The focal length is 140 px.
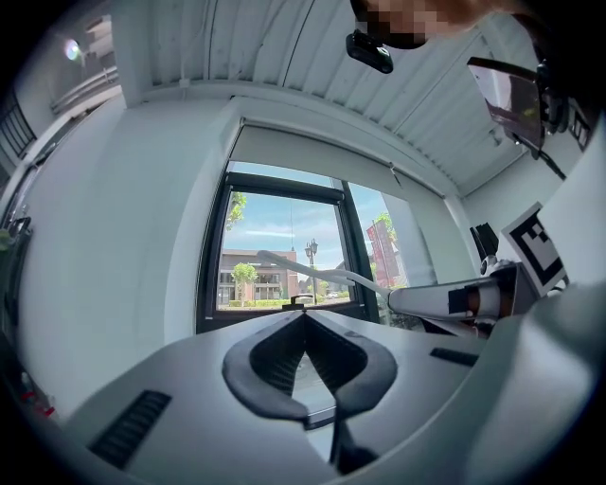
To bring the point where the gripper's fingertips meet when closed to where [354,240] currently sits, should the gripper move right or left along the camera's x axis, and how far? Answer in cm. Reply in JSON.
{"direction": "right", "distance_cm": 34.5}

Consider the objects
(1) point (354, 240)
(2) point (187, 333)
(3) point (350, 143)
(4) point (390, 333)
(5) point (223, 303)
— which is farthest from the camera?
(3) point (350, 143)

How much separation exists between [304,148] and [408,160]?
1.527 m

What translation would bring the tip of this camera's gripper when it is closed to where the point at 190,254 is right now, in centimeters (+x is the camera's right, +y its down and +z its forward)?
(-45.4, -0.2, 37.5)

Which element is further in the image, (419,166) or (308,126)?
(419,166)

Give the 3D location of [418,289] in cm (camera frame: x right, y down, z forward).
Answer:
(10.5, 4.4, 10.6)

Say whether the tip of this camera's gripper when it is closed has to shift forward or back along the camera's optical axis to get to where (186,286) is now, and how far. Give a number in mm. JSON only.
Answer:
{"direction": "forward", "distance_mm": 327}

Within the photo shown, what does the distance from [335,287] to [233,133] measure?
1.330 metres

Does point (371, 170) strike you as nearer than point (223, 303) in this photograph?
No

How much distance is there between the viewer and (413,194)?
152.2 centimetres

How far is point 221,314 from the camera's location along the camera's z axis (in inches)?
22.53

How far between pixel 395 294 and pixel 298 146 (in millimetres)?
1333

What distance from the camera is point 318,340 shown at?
0.278ft

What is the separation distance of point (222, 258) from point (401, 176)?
2.189 meters

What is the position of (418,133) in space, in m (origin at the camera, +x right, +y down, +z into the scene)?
(1.563, -1.465, 1.331)

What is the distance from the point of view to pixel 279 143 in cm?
105.5

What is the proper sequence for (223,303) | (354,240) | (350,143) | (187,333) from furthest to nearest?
(350,143)
(354,240)
(223,303)
(187,333)

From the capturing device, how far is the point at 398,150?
1.455m

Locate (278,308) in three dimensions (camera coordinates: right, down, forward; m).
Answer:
(-0.131, 0.363, 0.730)

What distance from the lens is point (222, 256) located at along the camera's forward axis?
2.353 ft

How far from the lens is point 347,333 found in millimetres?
69

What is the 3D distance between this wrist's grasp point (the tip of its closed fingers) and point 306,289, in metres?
0.752

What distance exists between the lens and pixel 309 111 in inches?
42.07

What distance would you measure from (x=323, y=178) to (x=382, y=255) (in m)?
0.790

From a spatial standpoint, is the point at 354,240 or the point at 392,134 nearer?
the point at 354,240

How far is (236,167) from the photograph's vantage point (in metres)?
0.914

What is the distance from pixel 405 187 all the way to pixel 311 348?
2.076 metres
